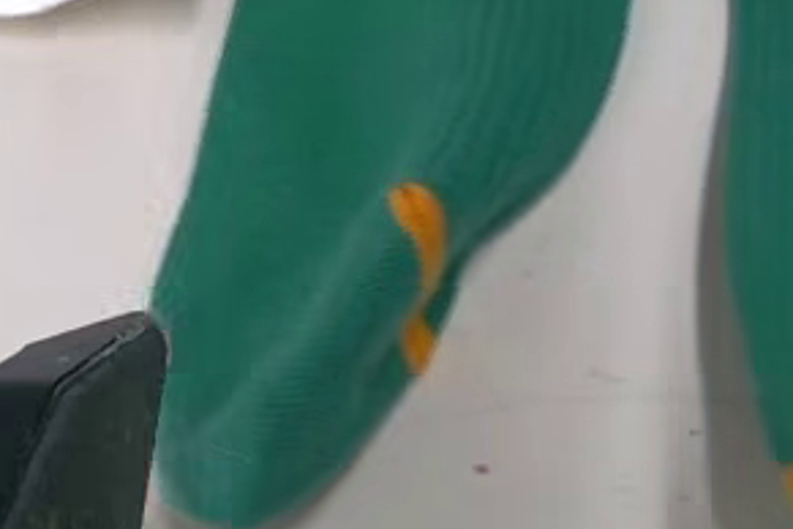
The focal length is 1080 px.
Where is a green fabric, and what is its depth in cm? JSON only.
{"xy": [426, 31], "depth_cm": 19.1}
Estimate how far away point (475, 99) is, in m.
0.174
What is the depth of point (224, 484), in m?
0.145
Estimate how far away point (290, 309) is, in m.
0.162
